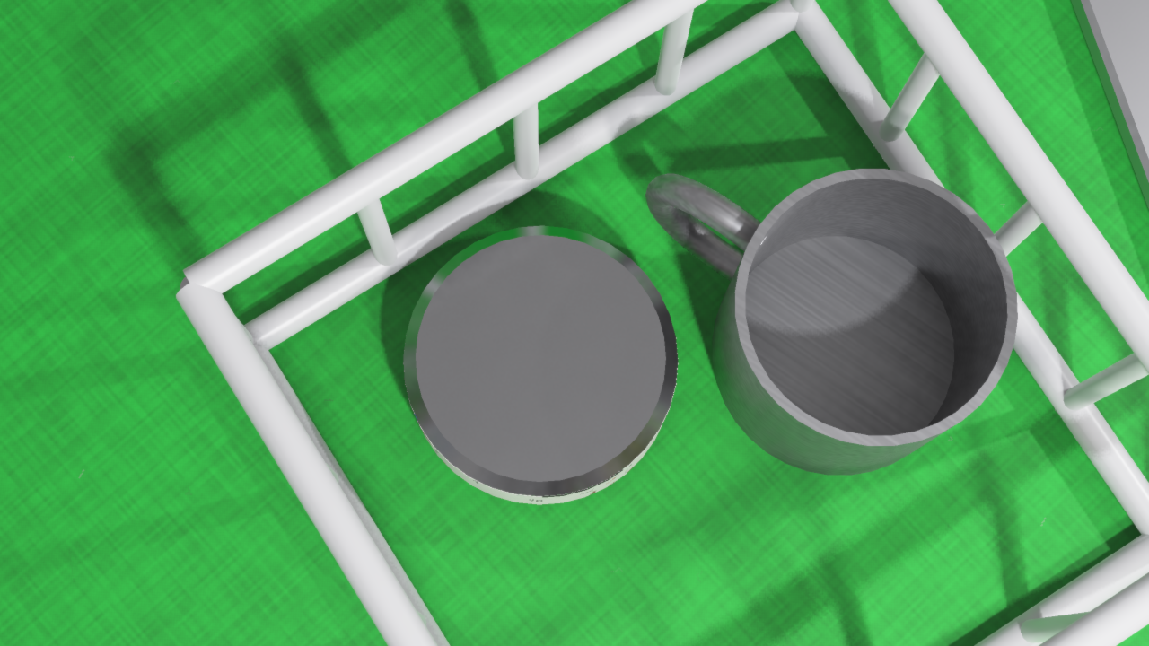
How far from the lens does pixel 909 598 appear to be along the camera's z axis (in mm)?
601

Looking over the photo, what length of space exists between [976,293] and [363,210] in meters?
0.188

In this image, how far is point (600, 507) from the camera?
1.985 ft

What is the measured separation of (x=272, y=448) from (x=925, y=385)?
221 millimetres

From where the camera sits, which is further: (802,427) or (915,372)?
(915,372)

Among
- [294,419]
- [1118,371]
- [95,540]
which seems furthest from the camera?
[95,540]

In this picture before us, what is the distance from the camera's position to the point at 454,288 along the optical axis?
0.582m

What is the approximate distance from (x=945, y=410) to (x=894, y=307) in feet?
0.143

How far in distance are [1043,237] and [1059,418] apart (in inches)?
2.39

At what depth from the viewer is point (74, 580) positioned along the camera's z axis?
1.962 ft

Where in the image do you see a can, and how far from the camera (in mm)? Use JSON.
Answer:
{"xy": [540, 364], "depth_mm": 578}

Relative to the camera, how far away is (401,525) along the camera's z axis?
60.3cm

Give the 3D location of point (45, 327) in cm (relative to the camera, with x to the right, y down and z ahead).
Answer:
(-17.2, 0.2, 61.3)

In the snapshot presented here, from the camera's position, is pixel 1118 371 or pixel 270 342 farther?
pixel 270 342

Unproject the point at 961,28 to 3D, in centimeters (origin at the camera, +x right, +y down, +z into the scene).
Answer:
(13.1, -10.0, 63.8)

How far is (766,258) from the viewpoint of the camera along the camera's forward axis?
61.7 centimetres

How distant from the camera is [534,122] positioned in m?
0.554

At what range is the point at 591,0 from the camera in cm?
63.7
